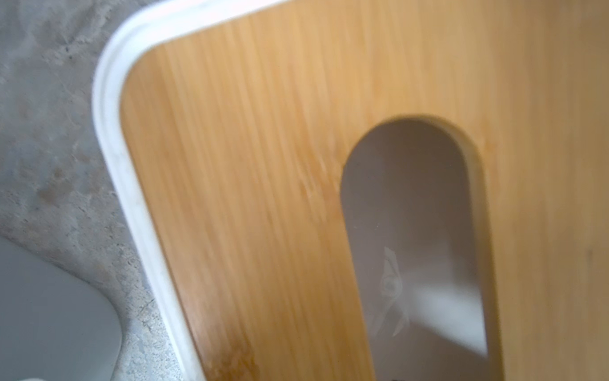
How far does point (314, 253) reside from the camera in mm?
70

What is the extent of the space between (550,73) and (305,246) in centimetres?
6.5

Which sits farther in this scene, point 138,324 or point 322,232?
point 138,324

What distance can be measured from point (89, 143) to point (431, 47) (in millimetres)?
138

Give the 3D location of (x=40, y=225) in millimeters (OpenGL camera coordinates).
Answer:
(-123, -16, -138)

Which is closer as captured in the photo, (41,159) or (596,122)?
(596,122)

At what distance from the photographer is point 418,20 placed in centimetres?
6.8

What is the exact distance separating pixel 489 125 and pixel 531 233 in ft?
0.089

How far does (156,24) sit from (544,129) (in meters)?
0.089

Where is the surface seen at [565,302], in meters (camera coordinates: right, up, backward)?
(0.066, -0.026, -0.073)

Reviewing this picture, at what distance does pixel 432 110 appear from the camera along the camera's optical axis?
7.0 centimetres

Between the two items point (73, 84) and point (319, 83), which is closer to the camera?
point (319, 83)

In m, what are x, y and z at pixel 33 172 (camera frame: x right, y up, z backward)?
(-0.122, 0.007, -0.135)

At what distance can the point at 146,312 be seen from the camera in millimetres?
138

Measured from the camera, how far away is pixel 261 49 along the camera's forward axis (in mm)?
68

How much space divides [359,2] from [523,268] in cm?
7.0

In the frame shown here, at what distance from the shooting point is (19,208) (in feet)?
0.452

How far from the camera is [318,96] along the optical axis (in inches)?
2.71

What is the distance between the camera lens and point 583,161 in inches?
2.80

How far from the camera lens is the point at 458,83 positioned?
6.9 centimetres
